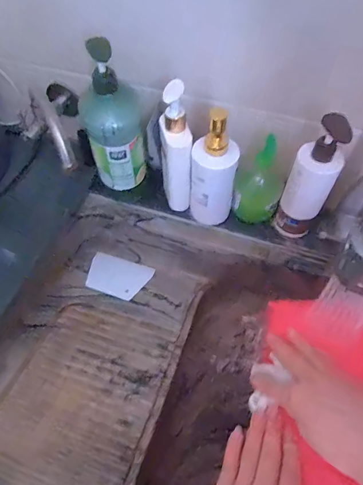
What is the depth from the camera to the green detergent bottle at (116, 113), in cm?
56.6
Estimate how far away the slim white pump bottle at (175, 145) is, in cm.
58.0
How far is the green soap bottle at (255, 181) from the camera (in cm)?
60.1
